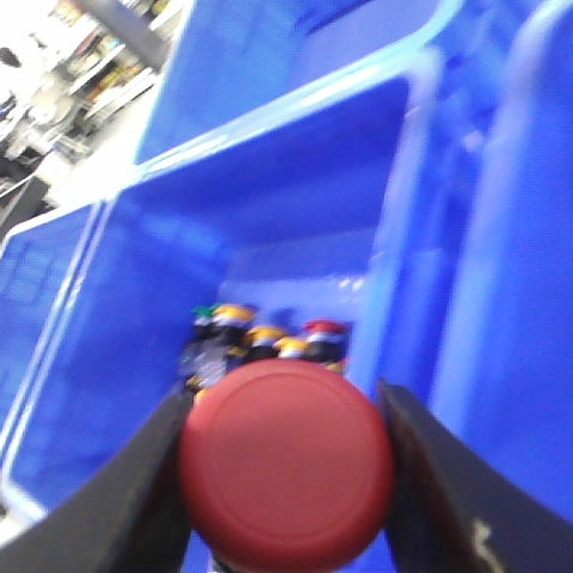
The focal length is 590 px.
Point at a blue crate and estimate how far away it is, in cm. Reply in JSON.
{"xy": [253, 250], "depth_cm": 67.9}
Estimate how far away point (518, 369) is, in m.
0.235
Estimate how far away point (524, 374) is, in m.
0.237
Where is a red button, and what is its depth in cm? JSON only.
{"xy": [288, 463], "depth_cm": 9.8}
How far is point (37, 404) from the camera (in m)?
0.568
